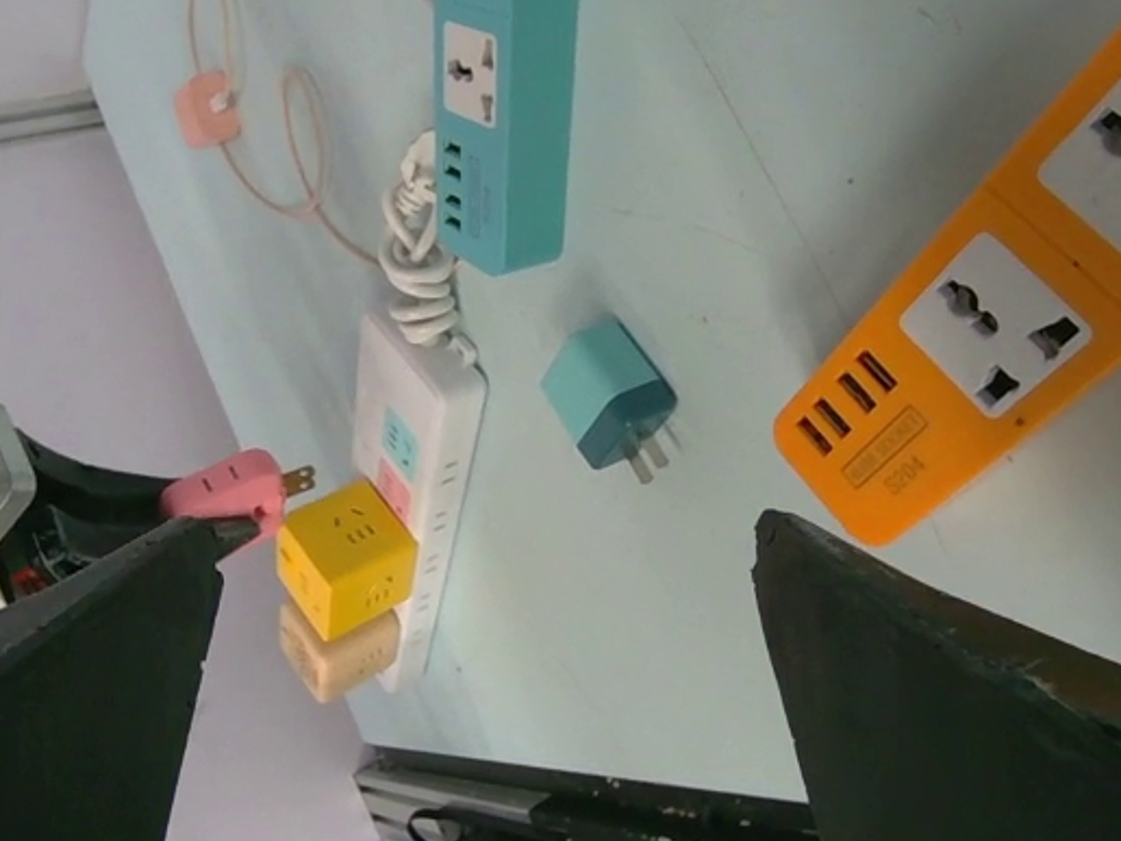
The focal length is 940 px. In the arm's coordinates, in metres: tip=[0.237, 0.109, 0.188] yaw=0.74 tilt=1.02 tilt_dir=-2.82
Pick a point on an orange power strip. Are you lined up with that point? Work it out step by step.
Orange power strip: pixel (1080, 242)
Going straight down, the gripper lands at: (988, 320)
Gap right in the image ~ 0.015 m
Gap up in the image ~ 0.023 m
Image right, in the arm's axes = (cos(yaw), sin(yaw)) = (cos(0.74), sin(0.74)) = (0.738, 0.674)
Image up, in the arm's axes = (-sin(yaw), cos(yaw)) = (-0.674, 0.738)
Move = gap right * image right + gap up * image up = 0.015 * (0.738, 0.674) + 0.023 * (-0.674, 0.738) = (-0.004, 0.027) m
New position = tip + move = (0.237, 0.109) + (-0.004, 0.027) = (0.233, 0.136) m
Length of the move = sqrt((-0.004)**2 + 0.027**2) = 0.027 m
Lined up (within 0.02 m)? 0.027 >= 0.02, so no
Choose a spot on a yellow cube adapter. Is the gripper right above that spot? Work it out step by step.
Yellow cube adapter: pixel (346, 540)
Going straight down, the gripper lands at: (988, 320)
Gap right in the image ~ -0.293 m
Gap up in the image ~ -0.236 m
Image right, in the arm's axes = (cos(yaw), sin(yaw)) = (cos(0.74), sin(0.74)) = (0.738, 0.674)
Image up, in the arm's axes = (-sin(yaw), cos(yaw)) = (-0.674, 0.738)
Move = gap right * image right + gap up * image up = -0.293 * (0.738, 0.674) + (-0.236) * (-0.674, 0.738) = (-0.057, -0.372) m
New position = tip + move = (0.237, 0.109) + (-0.057, -0.372) = (0.180, -0.263) m
Length of the move = sqrt((-0.057)**2 + (-0.372)**2) = 0.376 m
Lined up (within 0.02 m)? 0.376 >= 0.02, so no
